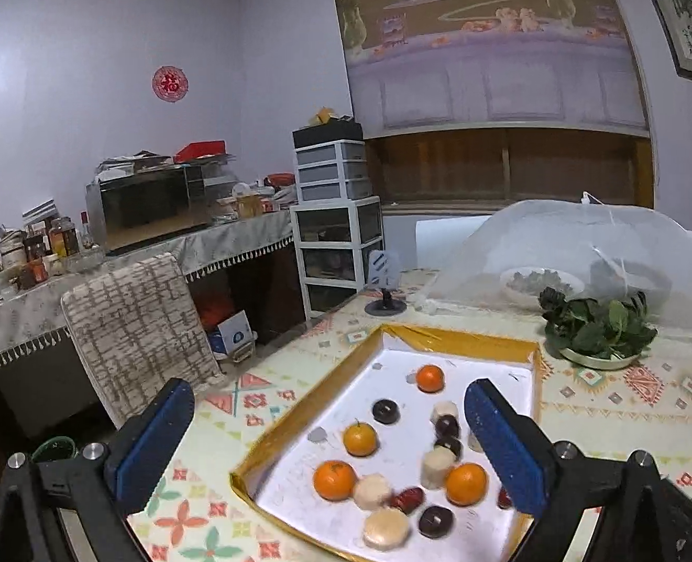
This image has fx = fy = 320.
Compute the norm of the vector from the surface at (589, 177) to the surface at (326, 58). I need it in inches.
My estimate is 60.9 inches.

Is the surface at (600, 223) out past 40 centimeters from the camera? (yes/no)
Yes.

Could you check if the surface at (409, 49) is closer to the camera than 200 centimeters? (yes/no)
Yes.

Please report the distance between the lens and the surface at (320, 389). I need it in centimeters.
That's 33.7 centimeters.

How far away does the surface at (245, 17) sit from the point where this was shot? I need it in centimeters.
Maybe 171.0 centimeters.

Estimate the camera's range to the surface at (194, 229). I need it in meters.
It's roughly 1.277 meters from the lens.

